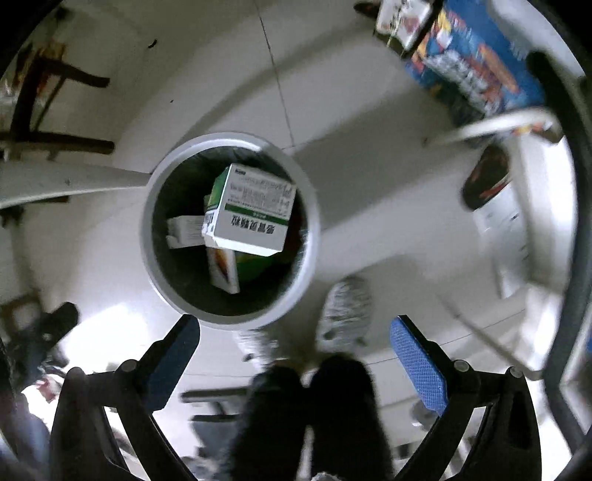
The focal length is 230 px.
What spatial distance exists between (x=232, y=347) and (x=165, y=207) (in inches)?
17.98

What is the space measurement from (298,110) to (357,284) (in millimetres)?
434

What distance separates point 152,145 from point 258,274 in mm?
520

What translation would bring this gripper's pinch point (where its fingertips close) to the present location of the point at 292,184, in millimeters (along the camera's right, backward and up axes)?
(-5, -111, 105)

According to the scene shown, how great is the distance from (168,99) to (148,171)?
22.5 centimetres

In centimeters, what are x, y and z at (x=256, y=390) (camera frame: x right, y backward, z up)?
(-8.4, -42.1, -30.8)

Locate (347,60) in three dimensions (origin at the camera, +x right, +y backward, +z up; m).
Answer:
(0.135, -0.427, 0.480)

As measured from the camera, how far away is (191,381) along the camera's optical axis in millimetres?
644

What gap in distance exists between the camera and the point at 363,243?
0.507m

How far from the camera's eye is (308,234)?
24.8 cm

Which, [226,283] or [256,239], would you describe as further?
[226,283]

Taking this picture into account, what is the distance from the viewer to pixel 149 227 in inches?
11.00

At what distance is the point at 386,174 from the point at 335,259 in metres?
0.232

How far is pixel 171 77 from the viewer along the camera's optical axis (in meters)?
0.469

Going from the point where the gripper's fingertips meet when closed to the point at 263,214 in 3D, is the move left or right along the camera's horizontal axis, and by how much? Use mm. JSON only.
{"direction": "left", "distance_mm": 34}

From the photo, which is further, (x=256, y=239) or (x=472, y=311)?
(x=472, y=311)

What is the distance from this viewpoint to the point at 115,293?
617 mm

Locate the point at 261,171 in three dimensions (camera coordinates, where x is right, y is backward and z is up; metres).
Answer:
(-0.035, -0.222, 0.077)

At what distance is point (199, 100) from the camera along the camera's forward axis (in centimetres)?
48.0

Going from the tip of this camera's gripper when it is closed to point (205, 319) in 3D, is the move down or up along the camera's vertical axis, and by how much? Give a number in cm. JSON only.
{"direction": "down", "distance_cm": 6.0}

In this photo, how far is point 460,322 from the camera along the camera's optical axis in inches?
20.25

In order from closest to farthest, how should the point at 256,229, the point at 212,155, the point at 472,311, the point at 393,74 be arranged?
the point at 256,229 → the point at 212,155 → the point at 393,74 → the point at 472,311

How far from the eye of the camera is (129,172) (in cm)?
43.3

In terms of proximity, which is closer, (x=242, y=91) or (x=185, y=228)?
(x=185, y=228)

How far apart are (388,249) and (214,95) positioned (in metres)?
0.591

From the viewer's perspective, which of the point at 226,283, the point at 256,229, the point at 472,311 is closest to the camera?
the point at 256,229

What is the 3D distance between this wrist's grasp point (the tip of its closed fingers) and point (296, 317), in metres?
0.442
